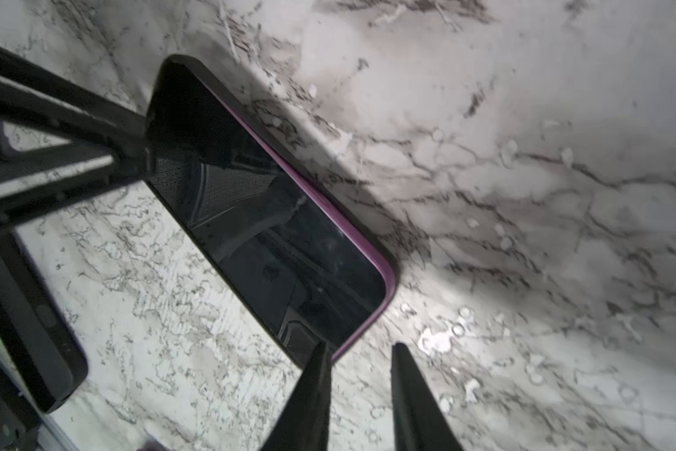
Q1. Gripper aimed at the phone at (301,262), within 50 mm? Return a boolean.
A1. true

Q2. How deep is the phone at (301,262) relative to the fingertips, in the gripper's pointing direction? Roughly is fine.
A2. Around 5 cm to go.

